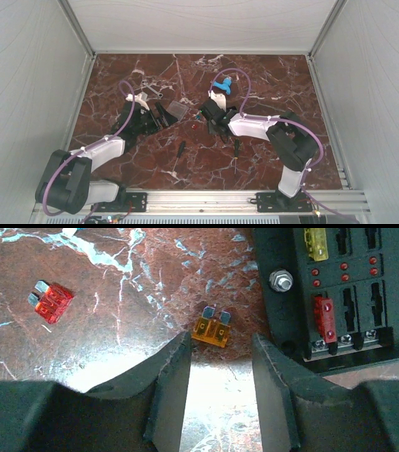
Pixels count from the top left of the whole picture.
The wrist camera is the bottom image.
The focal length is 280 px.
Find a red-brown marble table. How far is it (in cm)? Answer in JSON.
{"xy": [172, 253], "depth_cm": 14.1}
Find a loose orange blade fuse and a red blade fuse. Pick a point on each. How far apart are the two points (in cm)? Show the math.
Loose orange blade fuse: pixel (211, 329), depth ≈ 14.8 cm
Red blade fuse: pixel (49, 302), depth ≈ 14.4 cm
Difference in the image plane ≈ 8.5 cm
Depth difference = 14.8 − 14.4 = 0.4 cm
Straight-line distance = √(difference in the image plane² + depth difference²) = √(8.5² + 0.4²) = 8.5 cm
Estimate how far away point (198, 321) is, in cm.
14.8
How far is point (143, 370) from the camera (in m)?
0.089
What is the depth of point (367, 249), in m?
0.116
